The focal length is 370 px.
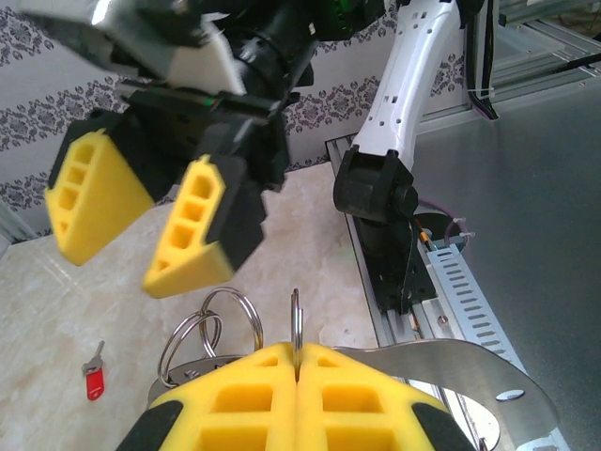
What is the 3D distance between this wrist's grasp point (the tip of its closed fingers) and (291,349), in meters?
0.009

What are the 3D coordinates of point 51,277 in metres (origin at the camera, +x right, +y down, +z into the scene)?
(-0.442, 0.089, 0.665)

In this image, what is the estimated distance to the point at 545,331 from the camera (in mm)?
371

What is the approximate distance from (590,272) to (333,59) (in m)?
0.487

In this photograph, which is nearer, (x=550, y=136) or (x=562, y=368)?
(x=562, y=368)

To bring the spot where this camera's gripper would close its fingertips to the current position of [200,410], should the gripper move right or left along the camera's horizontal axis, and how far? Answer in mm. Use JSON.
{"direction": "left", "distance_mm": 17}

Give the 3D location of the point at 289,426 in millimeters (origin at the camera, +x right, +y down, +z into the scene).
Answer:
(-1, 32, 59)

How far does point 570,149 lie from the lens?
1.796ft

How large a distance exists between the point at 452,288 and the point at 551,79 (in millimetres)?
535

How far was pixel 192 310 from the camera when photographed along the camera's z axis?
51.7 cm

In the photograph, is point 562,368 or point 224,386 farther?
point 562,368

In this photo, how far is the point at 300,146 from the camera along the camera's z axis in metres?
0.745

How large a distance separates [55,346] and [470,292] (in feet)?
1.885

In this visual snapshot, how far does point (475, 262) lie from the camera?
45.1 cm

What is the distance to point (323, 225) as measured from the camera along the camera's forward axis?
57.4 centimetres

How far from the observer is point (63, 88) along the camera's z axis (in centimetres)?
65.1

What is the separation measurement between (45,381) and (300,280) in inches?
14.68

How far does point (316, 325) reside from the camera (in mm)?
448

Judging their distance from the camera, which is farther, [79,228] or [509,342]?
[509,342]

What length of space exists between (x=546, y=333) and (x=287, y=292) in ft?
0.961

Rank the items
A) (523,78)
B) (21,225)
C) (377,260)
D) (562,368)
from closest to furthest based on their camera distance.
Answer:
(562,368) < (377,260) < (523,78) < (21,225)

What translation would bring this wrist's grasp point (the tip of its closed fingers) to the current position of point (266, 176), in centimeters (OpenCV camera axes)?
(-1.5, -6.1, 9.8)

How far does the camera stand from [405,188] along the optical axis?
402 millimetres

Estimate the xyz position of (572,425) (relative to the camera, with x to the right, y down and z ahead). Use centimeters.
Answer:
(23.6, 16.7, 31.0)

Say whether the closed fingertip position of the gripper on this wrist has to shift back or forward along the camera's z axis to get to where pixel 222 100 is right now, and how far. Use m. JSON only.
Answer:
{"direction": "forward", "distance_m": 0.082}

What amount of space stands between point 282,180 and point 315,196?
432mm

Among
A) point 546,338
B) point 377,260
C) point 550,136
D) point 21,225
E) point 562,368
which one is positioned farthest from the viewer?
point 21,225
